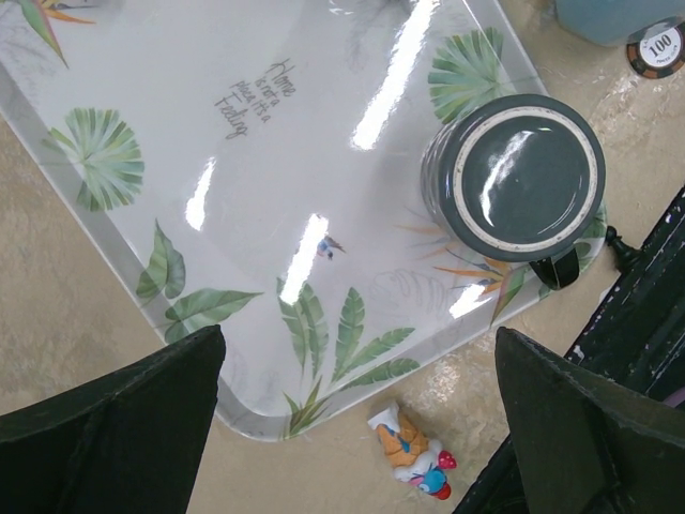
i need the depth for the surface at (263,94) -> 30.9 centimetres.
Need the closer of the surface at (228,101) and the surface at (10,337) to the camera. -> The surface at (228,101).
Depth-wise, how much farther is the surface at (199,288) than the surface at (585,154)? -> 12.9 centimetres.
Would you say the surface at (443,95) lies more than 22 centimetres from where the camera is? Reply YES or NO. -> YES.
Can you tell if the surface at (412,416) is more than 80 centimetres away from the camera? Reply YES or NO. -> NO.
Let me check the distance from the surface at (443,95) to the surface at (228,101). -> 14.2 centimetres.
